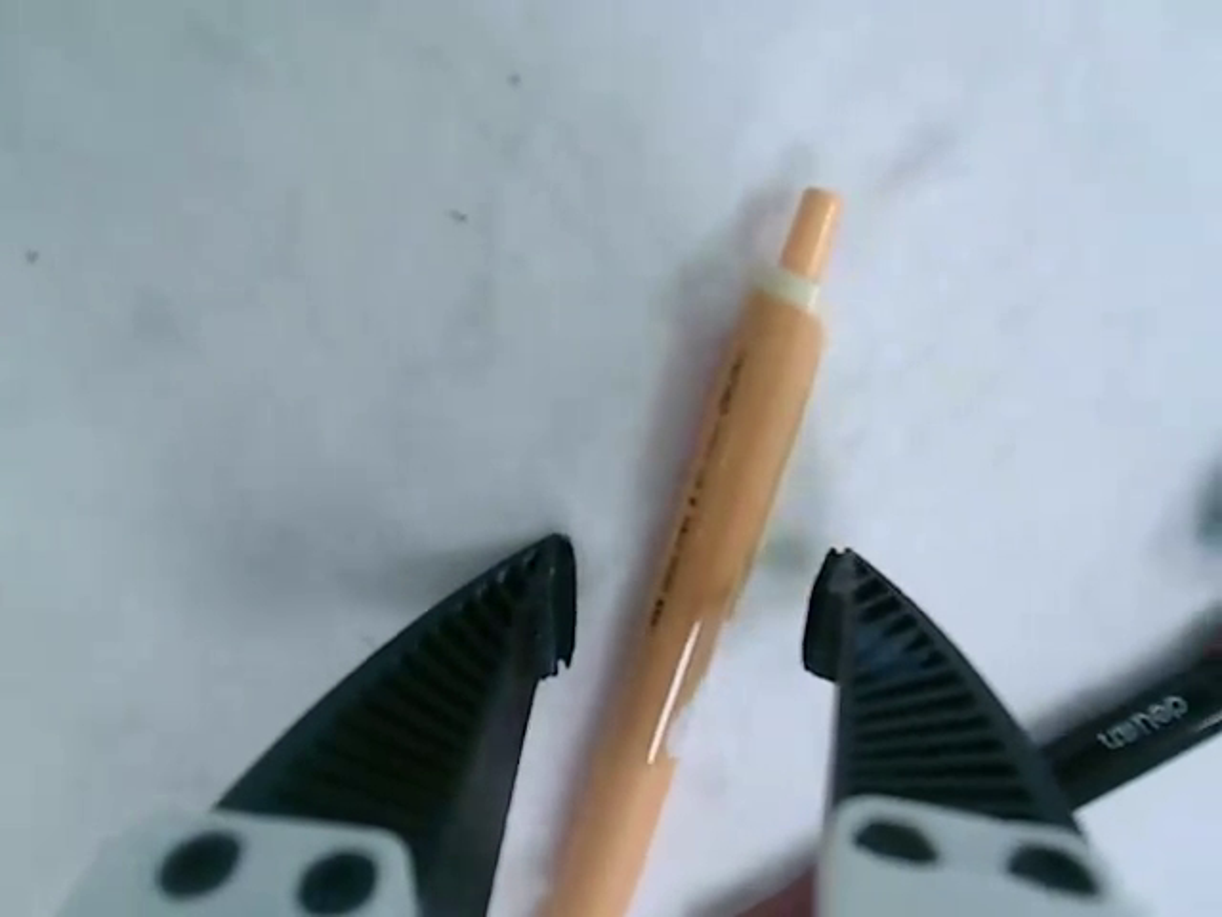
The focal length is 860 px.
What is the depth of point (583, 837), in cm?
17.6
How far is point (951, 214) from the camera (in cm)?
13.7
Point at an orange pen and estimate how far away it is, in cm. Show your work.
Pixel: (736, 440)
Endpoints: (661, 545), (750, 576)
Span in pixels = sqrt((750 - 661)**2 + (576 - 545)**2) = 94 px
True span ~ 1.6 cm
Distance = focal length * true span / span in pixels = 860 * 1.6 / 94 = 14.6 cm
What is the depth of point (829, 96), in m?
0.129
